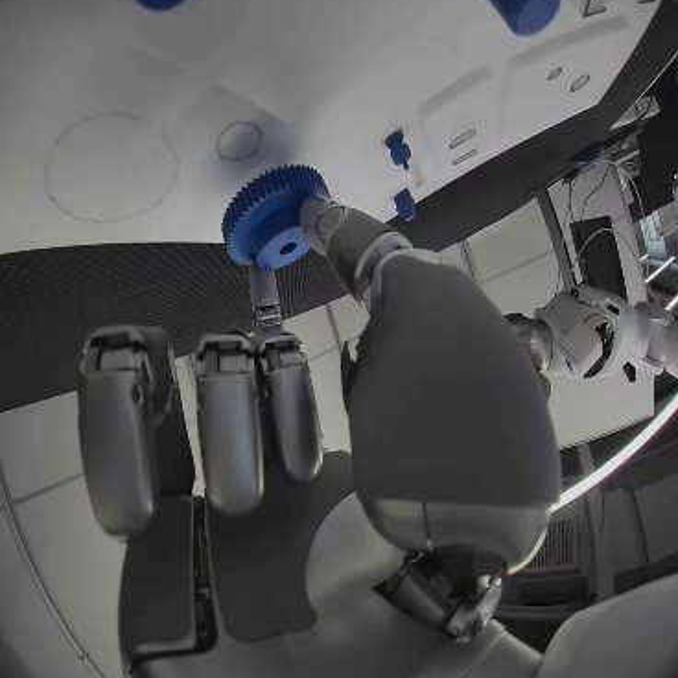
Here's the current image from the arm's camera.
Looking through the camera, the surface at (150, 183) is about 9.4 cm away.
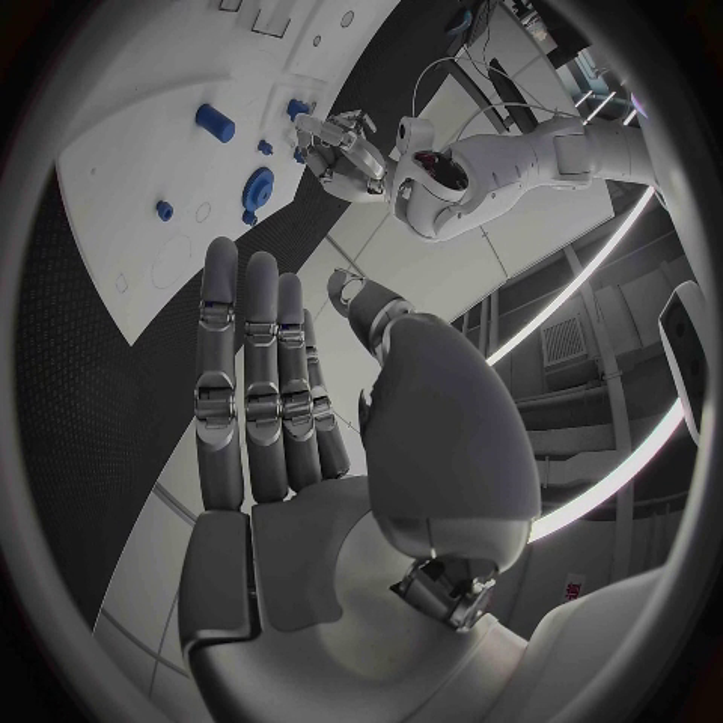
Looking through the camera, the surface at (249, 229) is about 31.8 cm away.
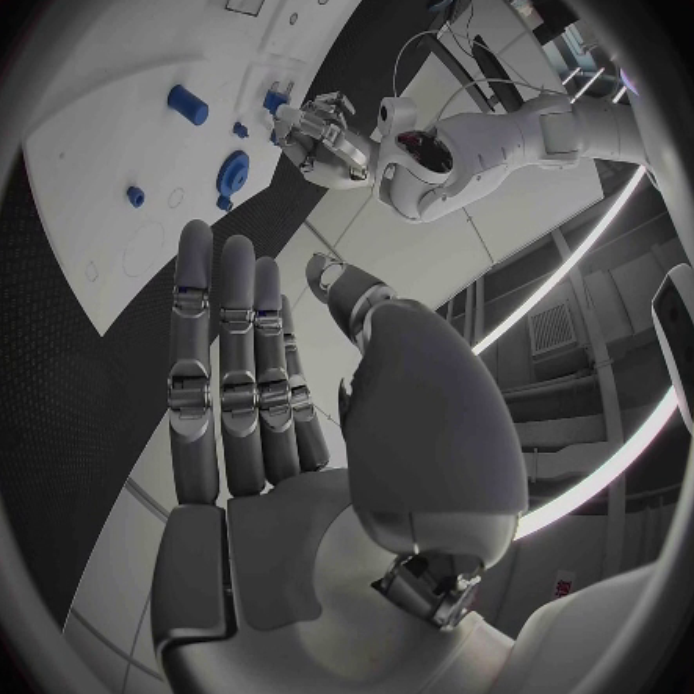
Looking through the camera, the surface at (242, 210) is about 37.8 cm away.
